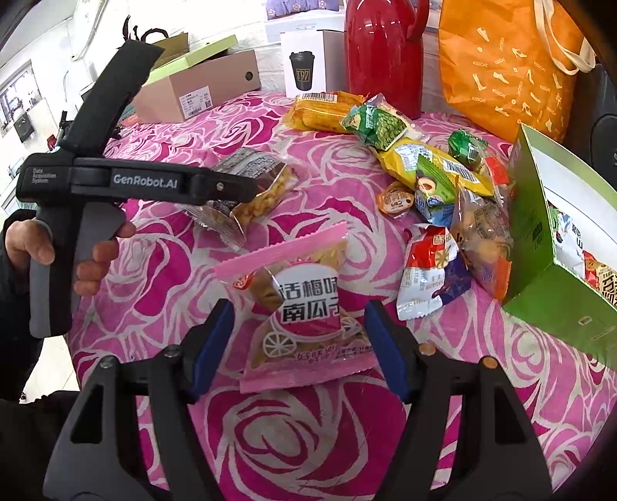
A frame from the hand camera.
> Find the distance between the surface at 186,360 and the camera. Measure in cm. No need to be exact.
The camera is 7 centimeters from the surface at 186,360.
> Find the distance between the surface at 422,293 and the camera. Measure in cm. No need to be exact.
The camera is 13 centimeters from the surface at 422,293.
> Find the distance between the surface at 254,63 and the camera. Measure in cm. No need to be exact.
The camera is 49 centimeters from the surface at 254,63.
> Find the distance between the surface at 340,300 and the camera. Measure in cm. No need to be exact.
The camera is 15 centimeters from the surface at 340,300.
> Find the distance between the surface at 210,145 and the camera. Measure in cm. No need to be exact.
The camera is 32 centimeters from the surface at 210,145.
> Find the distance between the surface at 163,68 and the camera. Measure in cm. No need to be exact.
The camera is 38 centimeters from the surface at 163,68.
